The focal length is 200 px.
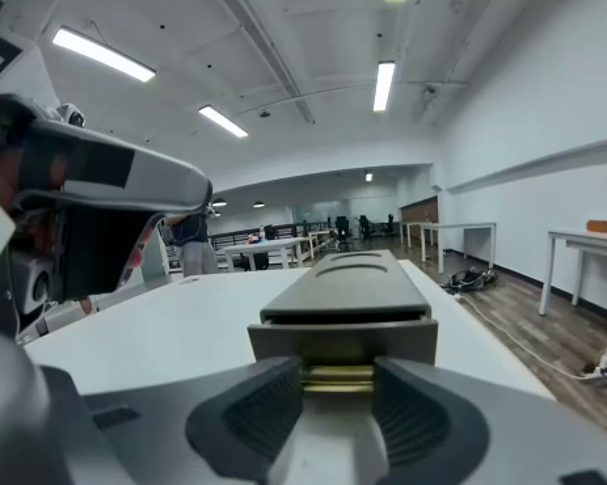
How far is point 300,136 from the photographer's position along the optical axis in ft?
14.58

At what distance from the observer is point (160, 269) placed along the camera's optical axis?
5.56m

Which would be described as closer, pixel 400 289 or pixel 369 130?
pixel 400 289

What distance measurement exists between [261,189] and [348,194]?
8.285 feet

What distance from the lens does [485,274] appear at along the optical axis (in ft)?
5.61

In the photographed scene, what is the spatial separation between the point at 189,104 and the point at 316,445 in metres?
4.74

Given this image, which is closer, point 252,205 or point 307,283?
point 307,283

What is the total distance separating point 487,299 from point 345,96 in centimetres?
403.9

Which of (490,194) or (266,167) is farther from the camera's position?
(266,167)

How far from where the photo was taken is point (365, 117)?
3.97 m

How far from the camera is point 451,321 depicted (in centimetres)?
17.2

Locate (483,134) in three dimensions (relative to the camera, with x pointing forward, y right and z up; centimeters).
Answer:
(197.4, 247.3, 165.3)

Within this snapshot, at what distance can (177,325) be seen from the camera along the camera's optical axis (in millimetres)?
287

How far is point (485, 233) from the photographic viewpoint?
2340 millimetres

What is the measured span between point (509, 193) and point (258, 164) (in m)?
4.98

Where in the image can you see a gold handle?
(340, 376)

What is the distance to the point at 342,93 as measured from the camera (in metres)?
3.25

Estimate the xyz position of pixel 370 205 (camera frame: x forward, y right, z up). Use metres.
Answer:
(5.656, 1.962, 1.143)
